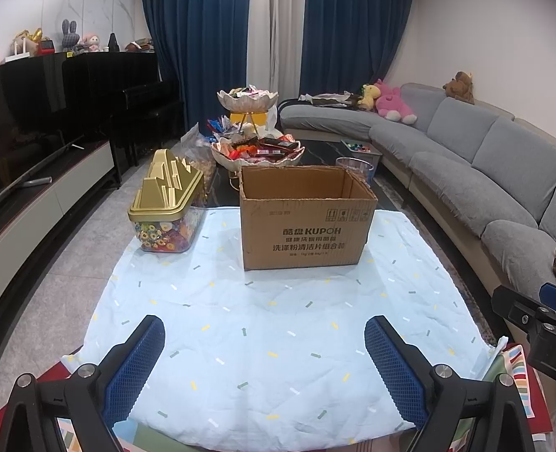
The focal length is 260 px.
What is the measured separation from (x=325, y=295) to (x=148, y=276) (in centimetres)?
33.7

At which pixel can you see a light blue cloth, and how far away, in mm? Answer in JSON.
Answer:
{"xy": [267, 317], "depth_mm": 389}

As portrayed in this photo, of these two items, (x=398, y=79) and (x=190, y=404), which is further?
(x=398, y=79)

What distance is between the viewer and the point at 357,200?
1.357 feet

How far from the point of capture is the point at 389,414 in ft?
0.83

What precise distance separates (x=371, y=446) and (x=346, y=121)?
2135 millimetres

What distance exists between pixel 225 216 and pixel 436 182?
3.556 feet

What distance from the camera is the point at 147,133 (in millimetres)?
1899

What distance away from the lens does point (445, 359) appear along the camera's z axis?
316 millimetres

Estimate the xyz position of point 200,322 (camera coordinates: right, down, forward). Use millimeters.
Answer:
(-123, 152, 371)

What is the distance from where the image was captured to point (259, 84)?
2.43 meters

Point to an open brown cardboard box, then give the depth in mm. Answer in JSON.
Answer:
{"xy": [304, 217], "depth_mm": 420}

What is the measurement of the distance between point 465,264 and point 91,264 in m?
1.88

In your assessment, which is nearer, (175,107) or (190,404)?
(190,404)

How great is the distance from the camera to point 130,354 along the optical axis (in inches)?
2.81

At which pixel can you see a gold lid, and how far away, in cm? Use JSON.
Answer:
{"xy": [166, 209], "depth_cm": 45.2}

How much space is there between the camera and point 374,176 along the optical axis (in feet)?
6.43

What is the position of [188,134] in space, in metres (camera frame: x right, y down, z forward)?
(-0.261, -0.273, 0.689)

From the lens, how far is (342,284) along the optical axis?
18.02 inches

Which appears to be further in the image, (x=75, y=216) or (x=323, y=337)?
(x=75, y=216)
